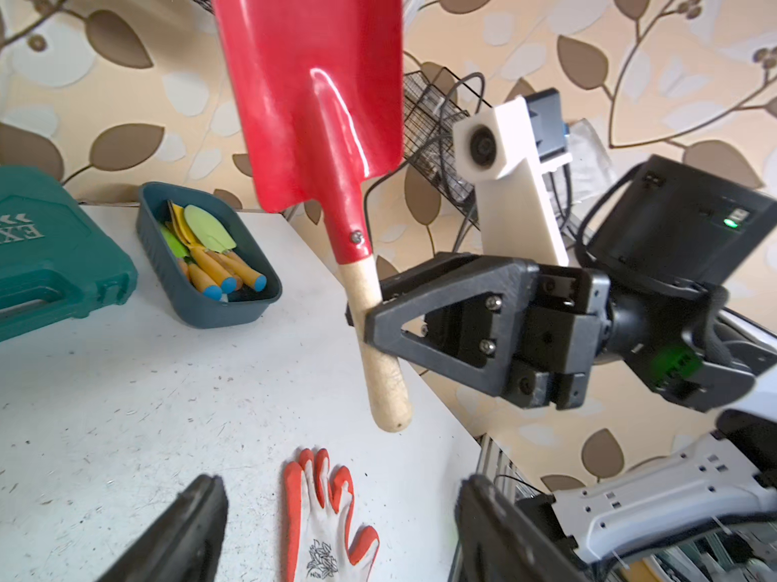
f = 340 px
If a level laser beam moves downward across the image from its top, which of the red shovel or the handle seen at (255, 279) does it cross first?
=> The red shovel
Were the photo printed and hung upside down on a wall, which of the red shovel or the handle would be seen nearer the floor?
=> The red shovel
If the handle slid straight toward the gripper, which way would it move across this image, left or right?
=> Right
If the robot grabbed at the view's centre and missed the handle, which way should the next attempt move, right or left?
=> Left
